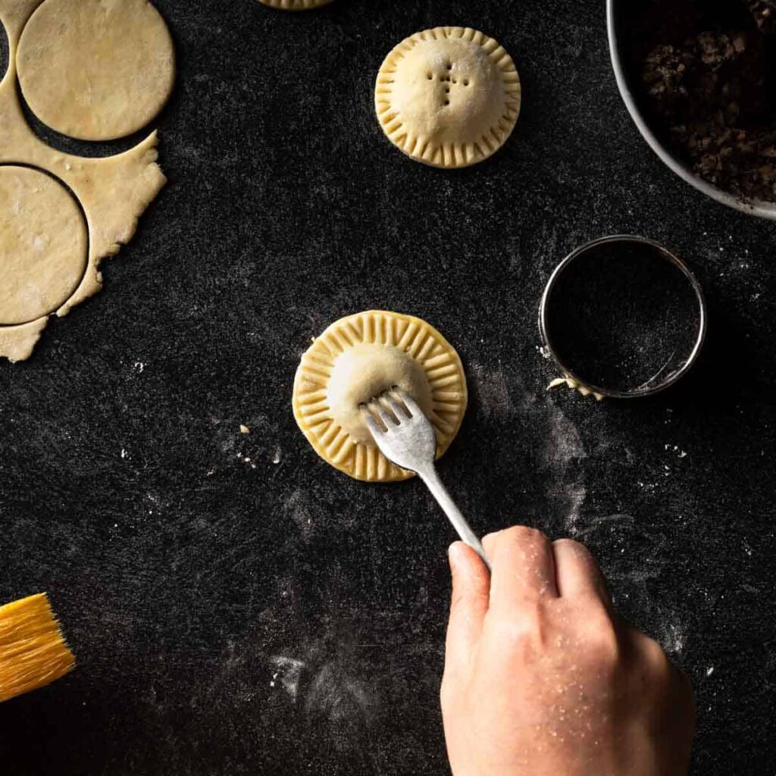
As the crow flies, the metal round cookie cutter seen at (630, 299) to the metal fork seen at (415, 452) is 12.1 cm.
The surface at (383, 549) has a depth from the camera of 57.6 cm.
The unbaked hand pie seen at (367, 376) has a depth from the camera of 56.1 cm.
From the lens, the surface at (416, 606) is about 57.5 cm away.
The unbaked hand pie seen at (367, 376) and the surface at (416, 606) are 10.8 cm apart.
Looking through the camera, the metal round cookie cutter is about 57.6 cm away.
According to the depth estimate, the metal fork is 55.7 cm from the camera.
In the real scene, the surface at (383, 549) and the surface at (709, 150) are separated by 22.9 cm, point to point.
